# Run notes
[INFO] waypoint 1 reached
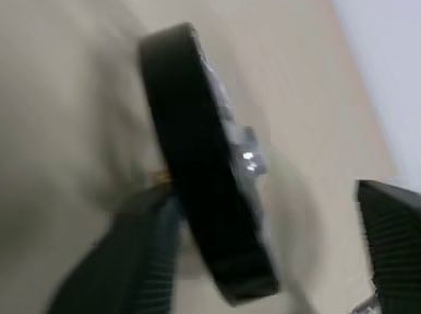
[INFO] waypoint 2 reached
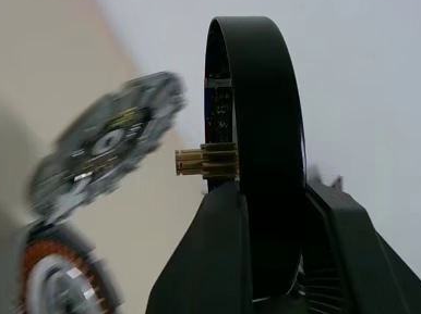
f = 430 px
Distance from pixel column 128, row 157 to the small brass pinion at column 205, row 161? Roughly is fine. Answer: ~122 mm
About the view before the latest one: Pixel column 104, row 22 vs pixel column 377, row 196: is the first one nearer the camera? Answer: no
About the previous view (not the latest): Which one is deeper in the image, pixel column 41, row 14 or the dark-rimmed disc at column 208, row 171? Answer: pixel column 41, row 14
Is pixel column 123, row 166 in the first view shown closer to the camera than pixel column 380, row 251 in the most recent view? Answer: no
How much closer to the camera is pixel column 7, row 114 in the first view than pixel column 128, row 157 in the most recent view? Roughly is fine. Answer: 129 mm
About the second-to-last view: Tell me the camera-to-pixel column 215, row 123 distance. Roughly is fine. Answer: ~94 mm
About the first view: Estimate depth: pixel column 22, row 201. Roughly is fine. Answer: ~100 mm
